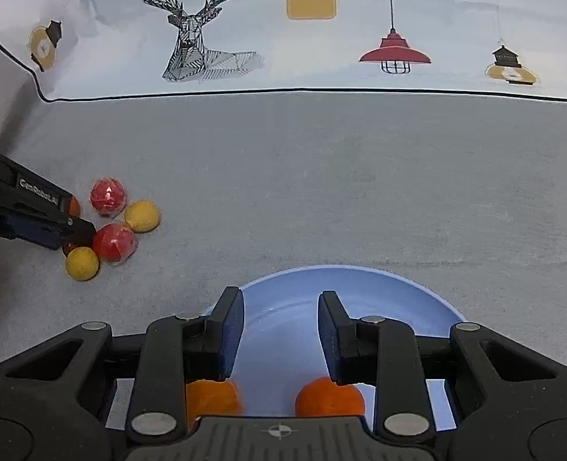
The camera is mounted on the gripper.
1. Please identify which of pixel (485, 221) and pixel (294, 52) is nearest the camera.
pixel (485, 221)
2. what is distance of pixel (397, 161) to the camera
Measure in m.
roughly 0.349m
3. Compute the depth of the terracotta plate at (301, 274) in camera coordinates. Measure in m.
not in frame
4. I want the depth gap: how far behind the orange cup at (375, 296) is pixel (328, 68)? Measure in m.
can't see any orange cup
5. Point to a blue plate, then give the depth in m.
(400, 291), 0.254m
